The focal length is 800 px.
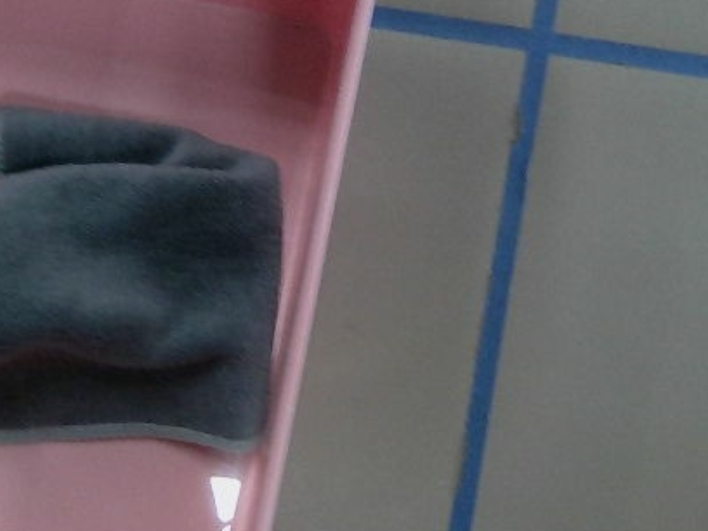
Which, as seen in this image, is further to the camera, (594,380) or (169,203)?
(594,380)

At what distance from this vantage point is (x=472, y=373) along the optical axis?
364 mm

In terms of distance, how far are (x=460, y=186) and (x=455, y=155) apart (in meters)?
0.01

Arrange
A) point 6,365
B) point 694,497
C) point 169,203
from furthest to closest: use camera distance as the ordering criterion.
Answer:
point 694,497 > point 6,365 > point 169,203

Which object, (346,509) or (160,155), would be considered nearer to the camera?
(160,155)

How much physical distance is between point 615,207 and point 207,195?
18.2 cm

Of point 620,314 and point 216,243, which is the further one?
point 620,314

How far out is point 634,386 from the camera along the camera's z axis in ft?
1.21

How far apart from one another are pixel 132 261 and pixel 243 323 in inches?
2.05

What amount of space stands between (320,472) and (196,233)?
0.12 m

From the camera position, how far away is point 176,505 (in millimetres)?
358

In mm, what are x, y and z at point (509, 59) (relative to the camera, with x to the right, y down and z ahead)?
(70, -92, 363)

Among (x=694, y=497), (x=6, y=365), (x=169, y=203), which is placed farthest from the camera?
(x=694, y=497)

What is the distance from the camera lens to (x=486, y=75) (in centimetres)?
36.2

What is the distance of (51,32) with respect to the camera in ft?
1.15

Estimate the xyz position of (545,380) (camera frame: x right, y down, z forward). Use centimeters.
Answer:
(8.6, 5.2, 36.6)

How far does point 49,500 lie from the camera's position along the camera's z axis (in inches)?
13.94

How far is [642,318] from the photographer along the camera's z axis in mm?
368

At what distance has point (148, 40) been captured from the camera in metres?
0.35

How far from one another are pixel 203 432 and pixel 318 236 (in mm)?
128

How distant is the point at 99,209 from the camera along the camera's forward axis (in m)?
0.32

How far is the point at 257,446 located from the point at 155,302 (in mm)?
78

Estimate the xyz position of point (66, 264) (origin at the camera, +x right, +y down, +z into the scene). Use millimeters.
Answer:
(-114, 0, 314)
